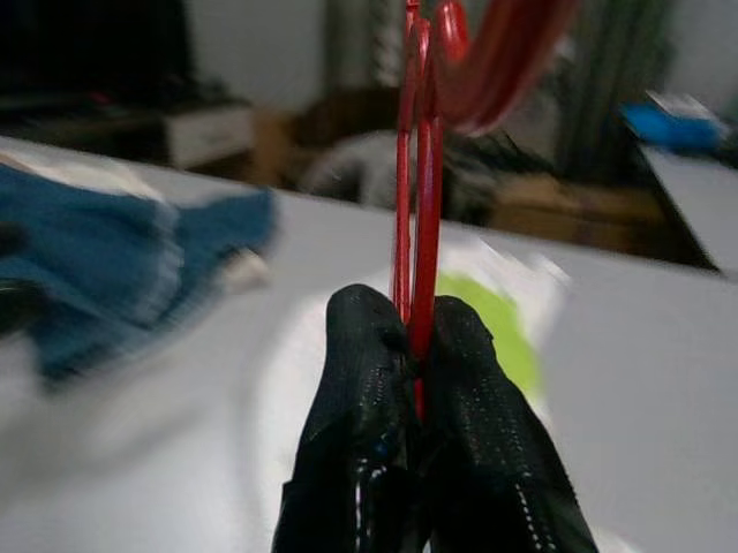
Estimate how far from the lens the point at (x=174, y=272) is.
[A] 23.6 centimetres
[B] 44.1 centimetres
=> B
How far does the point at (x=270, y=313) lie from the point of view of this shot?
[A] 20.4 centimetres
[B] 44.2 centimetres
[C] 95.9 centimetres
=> B
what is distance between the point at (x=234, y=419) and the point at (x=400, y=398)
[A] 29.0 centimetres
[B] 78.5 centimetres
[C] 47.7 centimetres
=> A
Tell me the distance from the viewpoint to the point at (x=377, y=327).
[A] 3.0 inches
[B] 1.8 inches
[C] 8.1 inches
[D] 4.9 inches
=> A
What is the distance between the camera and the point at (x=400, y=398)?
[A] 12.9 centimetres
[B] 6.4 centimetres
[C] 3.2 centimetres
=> B
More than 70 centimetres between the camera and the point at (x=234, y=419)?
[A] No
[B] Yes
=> A
